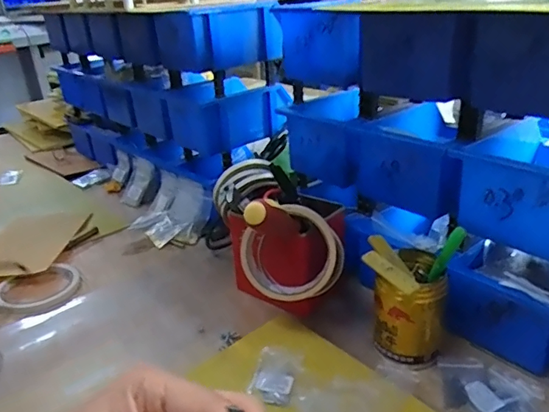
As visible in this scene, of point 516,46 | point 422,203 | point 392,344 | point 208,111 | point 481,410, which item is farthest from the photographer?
point 208,111

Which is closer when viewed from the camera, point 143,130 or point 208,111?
point 208,111

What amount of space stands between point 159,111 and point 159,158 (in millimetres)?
77

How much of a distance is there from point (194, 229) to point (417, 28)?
40.7 cm

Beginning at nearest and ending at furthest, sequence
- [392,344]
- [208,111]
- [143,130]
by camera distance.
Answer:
[392,344], [208,111], [143,130]

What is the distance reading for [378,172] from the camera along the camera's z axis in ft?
1.62

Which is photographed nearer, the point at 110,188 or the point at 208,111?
the point at 208,111

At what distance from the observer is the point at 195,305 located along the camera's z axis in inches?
21.08

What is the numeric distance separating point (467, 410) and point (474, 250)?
16.1 cm

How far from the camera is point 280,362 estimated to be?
0.44 m

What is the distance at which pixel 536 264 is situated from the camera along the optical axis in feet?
1.50

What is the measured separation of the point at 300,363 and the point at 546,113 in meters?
0.29

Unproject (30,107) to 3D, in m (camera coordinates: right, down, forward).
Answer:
(-0.703, -0.283, 1.391)

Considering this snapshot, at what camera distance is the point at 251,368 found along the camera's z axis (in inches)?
17.27

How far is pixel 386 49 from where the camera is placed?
0.43 m

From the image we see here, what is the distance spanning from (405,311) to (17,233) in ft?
1.91

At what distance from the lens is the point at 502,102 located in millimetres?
381

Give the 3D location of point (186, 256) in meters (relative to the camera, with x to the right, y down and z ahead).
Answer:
(-0.117, 0.067, 0.643)

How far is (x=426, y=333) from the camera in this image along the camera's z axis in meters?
0.42

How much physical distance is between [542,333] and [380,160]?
207 millimetres

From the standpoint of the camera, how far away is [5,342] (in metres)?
0.51

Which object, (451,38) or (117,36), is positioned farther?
(117,36)

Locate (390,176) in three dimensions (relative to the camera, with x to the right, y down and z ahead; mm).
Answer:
(117, -30, 488)
